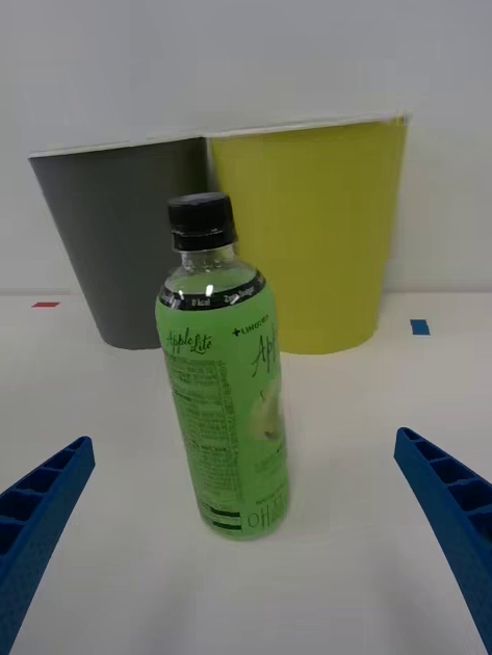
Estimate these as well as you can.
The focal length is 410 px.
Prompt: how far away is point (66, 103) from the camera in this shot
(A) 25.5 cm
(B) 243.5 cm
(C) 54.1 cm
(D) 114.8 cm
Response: (C) 54.1 cm

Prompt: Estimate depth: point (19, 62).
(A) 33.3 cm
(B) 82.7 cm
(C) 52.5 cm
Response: (C) 52.5 cm

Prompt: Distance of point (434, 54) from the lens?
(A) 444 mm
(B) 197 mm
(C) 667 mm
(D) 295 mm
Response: (A) 444 mm

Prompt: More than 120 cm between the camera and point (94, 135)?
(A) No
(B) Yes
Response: (A) No

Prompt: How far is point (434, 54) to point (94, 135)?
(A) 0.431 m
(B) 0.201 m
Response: (A) 0.431 m

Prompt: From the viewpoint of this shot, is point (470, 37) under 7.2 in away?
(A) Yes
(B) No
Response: (B) No

